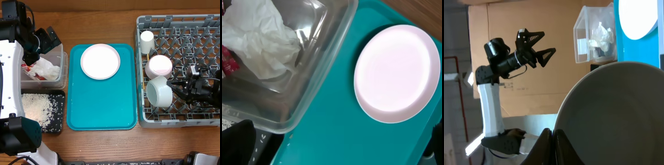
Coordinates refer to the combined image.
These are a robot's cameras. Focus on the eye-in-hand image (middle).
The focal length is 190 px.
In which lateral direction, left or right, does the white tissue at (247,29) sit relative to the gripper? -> It's left for the white tissue at (247,29).
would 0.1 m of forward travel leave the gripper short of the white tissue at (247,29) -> Yes
